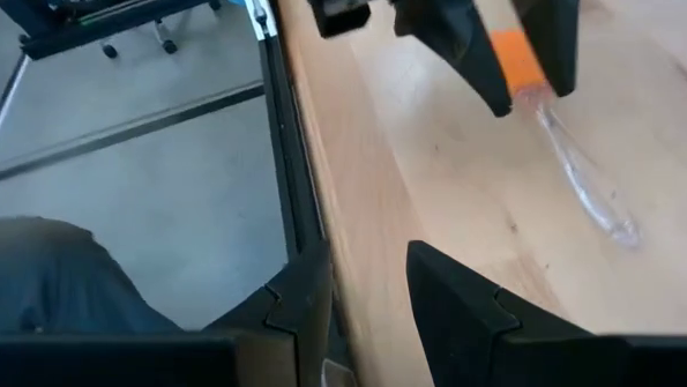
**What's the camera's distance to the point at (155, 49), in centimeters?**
Roughly 201.4 cm.

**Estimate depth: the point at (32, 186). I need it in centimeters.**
160.6 cm or so.

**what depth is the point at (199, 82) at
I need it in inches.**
69.3 in or so.

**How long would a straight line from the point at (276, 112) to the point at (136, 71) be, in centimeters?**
Approximately 203.7 cm.

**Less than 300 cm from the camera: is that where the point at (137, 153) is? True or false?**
True

